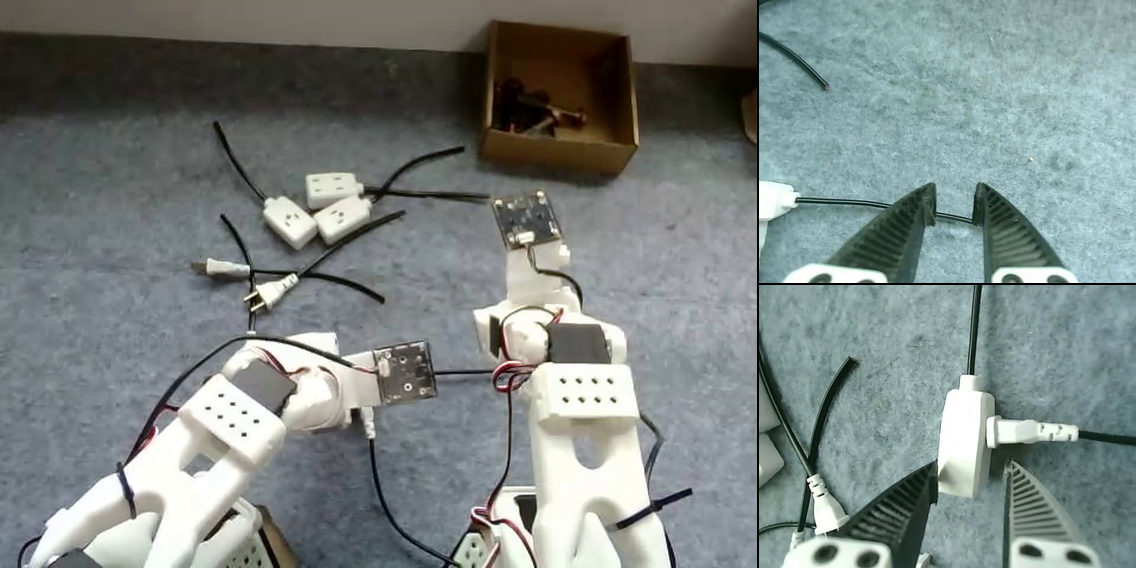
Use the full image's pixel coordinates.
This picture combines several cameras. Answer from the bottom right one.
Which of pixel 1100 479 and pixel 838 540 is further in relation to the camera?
pixel 1100 479

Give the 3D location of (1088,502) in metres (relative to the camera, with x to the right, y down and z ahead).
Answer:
(0.067, 0.036, 0.127)

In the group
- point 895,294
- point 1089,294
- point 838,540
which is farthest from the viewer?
point 895,294

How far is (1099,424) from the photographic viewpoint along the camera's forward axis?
0.400ft

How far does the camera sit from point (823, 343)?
169 mm

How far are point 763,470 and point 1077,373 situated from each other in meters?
0.201

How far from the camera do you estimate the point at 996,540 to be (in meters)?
0.148

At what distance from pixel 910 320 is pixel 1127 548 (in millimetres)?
157

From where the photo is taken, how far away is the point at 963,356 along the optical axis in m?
0.140

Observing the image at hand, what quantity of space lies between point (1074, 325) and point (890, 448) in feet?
0.388

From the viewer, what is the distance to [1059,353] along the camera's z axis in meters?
0.123

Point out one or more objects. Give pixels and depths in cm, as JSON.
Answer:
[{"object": "grey bench", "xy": [1082, 344], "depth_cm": 12.0}, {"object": "plug", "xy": [1024, 431], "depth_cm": 11.1}, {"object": "socket", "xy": [963, 433], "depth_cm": 11.9}]

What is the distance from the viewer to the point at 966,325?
0.137 meters

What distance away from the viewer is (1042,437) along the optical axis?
10.9 centimetres

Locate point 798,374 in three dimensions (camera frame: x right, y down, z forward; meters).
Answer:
(-0.100, -0.035, 0.180)

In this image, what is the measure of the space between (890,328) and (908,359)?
0.068 feet

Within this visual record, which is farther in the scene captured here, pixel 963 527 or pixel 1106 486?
pixel 963 527

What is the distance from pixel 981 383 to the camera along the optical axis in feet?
0.415
